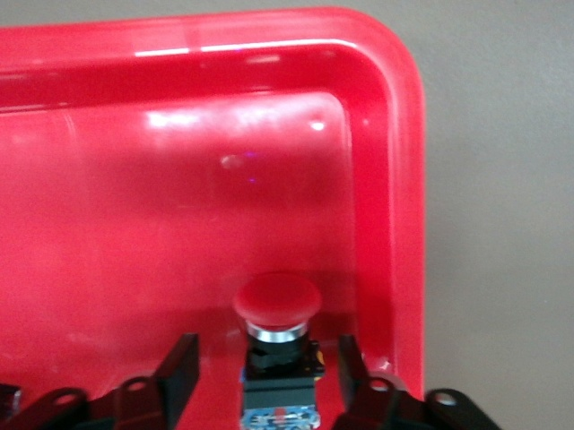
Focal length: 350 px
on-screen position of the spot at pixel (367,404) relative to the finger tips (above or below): below
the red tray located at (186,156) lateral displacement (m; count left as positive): 0.036
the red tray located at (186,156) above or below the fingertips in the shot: above
